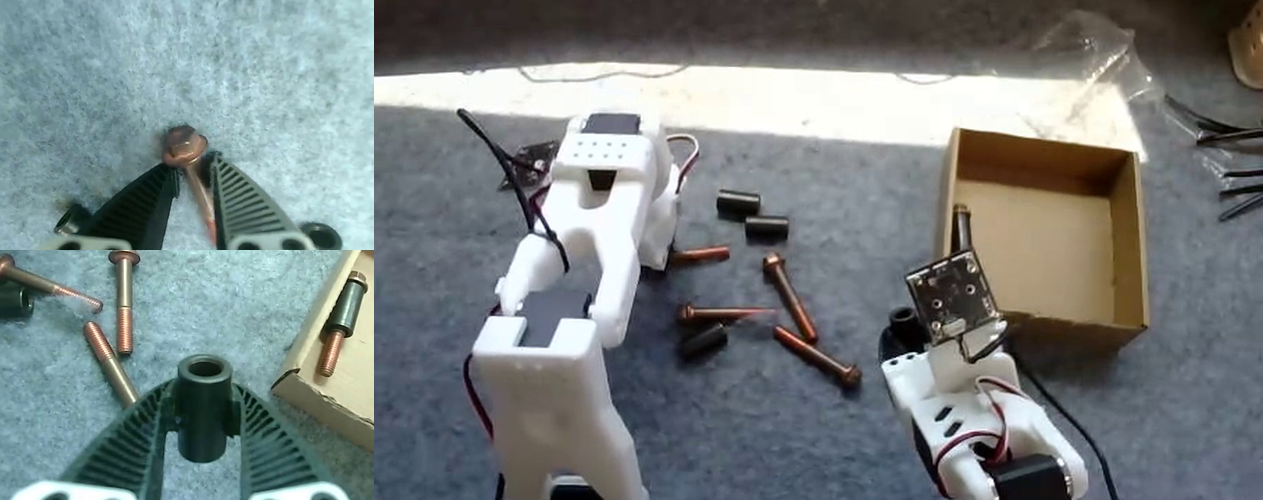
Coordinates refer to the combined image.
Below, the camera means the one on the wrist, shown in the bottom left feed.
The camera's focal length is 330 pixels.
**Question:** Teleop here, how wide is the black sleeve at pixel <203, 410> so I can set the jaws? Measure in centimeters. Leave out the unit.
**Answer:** 2.0

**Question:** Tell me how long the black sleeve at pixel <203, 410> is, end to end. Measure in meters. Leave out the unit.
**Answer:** 0.038

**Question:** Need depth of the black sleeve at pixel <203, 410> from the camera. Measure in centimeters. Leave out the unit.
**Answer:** 11.1

